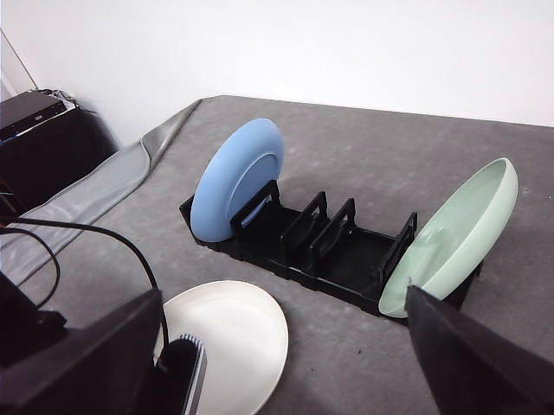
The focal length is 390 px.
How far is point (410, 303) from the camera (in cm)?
12.0
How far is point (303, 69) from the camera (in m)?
0.92
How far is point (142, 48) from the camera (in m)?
1.23
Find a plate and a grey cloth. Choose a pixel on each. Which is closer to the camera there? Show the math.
Plate: pixel (420, 268), depth ≈ 47.6 cm
Grey cloth: pixel (396, 162), depth ≈ 70.2 cm
Compare the depths: 47.6 < 70.2
Answer: plate
